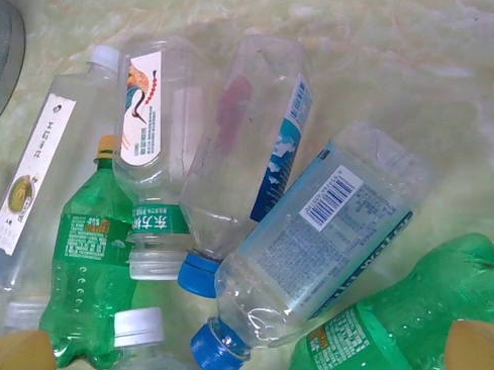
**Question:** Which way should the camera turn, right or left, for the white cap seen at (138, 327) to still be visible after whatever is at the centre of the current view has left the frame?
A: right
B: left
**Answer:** B

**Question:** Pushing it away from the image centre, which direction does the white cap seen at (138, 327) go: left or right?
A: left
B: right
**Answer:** A

